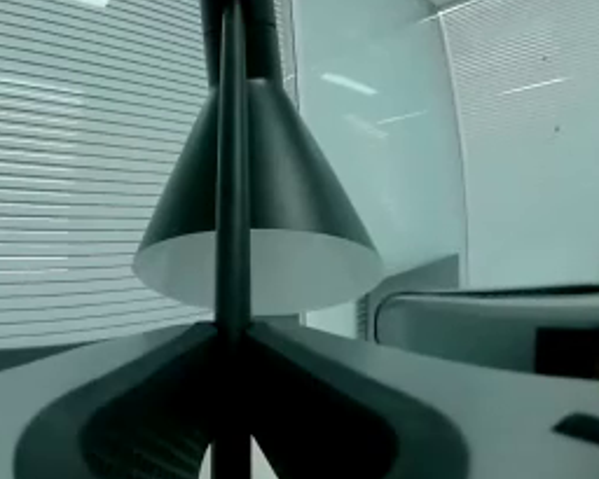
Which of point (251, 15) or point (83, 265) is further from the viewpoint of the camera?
point (83, 265)

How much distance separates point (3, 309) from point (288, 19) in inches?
37.34

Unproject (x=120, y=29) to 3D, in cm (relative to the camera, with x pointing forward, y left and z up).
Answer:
(53.1, 33.4, 39.6)

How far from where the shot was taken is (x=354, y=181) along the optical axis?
3.489 ft

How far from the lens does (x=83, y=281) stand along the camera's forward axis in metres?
0.535

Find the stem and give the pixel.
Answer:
[228,258]

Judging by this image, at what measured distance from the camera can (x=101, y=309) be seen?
56.1cm

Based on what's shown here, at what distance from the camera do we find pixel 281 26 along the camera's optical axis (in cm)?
85.5

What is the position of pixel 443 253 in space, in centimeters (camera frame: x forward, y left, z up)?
(155.1, -61.8, -7.3)

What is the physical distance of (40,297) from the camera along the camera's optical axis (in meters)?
0.484

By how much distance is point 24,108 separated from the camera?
1.407ft

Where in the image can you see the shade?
(253, 190)

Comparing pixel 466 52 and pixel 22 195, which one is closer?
pixel 22 195

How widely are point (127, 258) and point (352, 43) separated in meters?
0.973

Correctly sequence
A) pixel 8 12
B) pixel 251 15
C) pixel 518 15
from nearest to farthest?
pixel 251 15
pixel 8 12
pixel 518 15

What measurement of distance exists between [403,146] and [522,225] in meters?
0.789

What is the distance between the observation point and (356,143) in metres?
1.071

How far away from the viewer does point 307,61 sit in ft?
2.976

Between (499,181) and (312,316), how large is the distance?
4.121 ft
